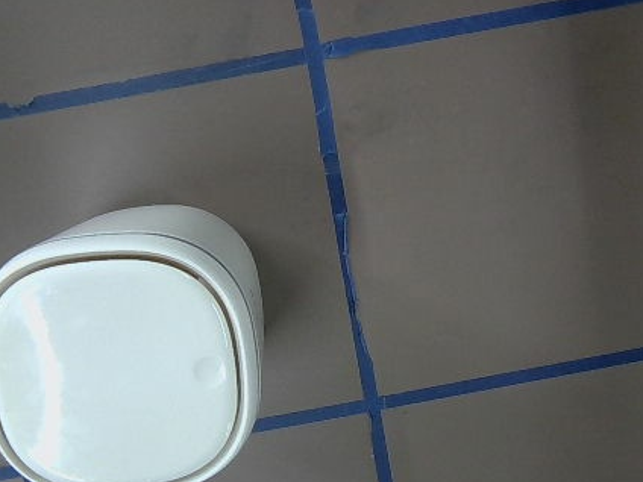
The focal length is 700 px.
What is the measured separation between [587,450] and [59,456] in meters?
0.359

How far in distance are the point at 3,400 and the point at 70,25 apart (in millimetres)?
224

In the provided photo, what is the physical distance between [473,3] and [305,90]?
0.379 feet

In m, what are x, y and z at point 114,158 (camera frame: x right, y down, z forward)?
(-0.129, -0.051, 0.443)

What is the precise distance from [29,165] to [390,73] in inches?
9.11

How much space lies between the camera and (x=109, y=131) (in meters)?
0.440

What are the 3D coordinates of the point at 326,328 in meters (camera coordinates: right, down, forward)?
(0.004, 0.059, 0.472)

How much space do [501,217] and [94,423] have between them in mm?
277

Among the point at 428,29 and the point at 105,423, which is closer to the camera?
the point at 105,423

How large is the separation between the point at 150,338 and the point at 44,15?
22.0 centimetres

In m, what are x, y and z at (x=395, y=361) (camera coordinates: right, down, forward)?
(0.051, 0.083, 0.479)

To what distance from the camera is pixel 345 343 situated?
475mm

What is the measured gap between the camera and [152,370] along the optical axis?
0.330 metres

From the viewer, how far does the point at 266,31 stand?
0.429 m

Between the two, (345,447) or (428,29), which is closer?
(428,29)

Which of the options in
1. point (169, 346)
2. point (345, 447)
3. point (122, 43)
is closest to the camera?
point (169, 346)

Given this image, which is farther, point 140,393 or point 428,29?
point 428,29

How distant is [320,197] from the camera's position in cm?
45.3

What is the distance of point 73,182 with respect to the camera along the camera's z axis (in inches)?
17.56

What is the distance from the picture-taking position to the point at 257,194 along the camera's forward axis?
1.480 feet

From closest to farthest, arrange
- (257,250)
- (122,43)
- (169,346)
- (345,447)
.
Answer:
(169,346), (122,43), (257,250), (345,447)

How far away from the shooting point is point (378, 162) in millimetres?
449

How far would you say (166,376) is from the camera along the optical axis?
331mm
